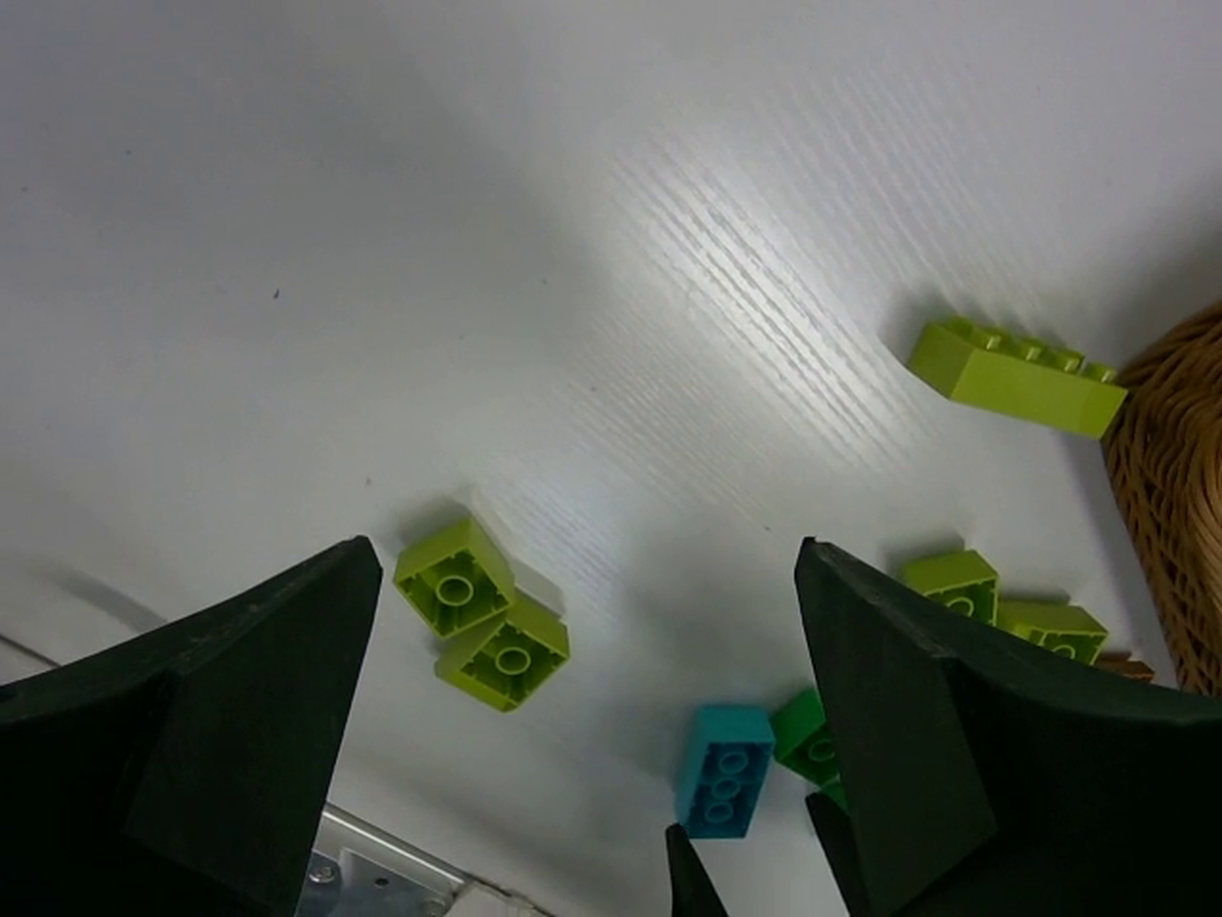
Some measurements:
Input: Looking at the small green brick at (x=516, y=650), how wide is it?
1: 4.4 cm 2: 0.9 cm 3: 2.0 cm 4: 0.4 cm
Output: 1
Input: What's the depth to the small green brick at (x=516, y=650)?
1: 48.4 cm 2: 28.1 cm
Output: 2
